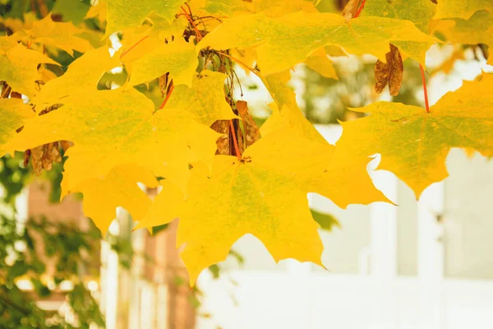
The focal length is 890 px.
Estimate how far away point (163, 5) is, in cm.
55.3
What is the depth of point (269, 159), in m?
0.589
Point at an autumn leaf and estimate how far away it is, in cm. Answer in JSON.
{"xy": [314, 36], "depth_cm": 52.9}
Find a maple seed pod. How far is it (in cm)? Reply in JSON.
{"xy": [389, 72], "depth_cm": 64.0}
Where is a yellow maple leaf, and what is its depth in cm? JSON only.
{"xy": [257, 201], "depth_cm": 59.6}
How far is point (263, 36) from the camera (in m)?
0.536
